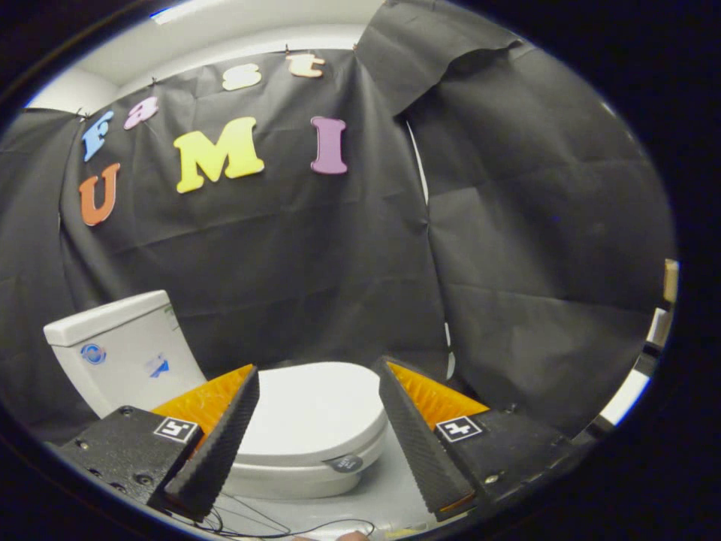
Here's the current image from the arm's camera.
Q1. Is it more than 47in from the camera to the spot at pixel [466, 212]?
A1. no

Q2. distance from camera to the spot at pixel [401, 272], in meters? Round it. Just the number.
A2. 1.03

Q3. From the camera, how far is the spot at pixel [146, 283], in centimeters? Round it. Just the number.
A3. 76

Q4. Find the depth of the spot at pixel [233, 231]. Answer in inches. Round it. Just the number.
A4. 34

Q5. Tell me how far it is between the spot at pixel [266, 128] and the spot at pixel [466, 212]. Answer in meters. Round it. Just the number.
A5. 0.87

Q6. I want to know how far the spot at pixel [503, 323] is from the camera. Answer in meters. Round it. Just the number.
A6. 0.64

